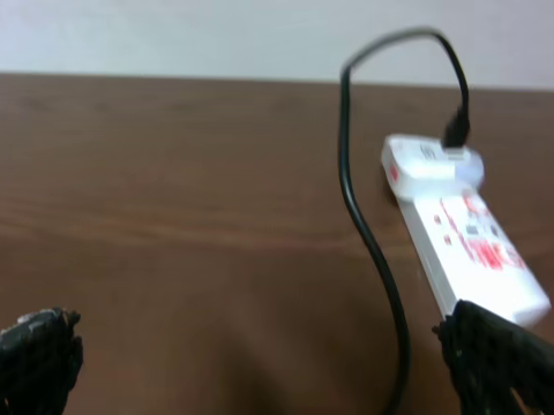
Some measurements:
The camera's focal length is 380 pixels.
I wonder if the surface at (69, 368) is further away from the camera than the surface at (414, 96). Write 1 for yes and 0 for no.
0
I wonder if the surface at (493, 188) is further away from the camera than the surface at (474, 218). Write 1 for yes and 0 for no.
1
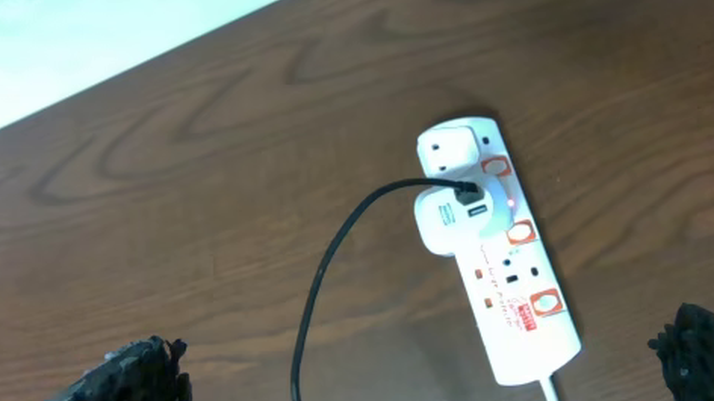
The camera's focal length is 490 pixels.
I wonder if the surface at (501, 100) is further away from the camera than the surface at (232, 59). Write 1 for yes and 0 for no.
0
I wonder if the surface at (112, 133) is further away from the camera than the surface at (463, 150). Write 1 for yes and 0 for no.
1
